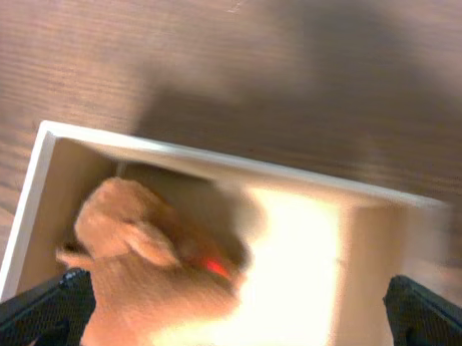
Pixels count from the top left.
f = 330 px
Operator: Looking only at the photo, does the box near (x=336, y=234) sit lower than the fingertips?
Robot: No
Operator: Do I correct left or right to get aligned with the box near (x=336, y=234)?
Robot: Right
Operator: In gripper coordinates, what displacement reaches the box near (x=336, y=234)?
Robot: Right 7.4 centimetres, down 6.8 centimetres, forward 13.4 centimetres
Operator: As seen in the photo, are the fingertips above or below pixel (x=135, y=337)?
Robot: Above
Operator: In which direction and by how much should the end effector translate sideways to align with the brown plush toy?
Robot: Left 3.8 centimetres
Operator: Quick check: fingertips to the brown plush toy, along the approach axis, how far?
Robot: Approximately 6.2 centimetres
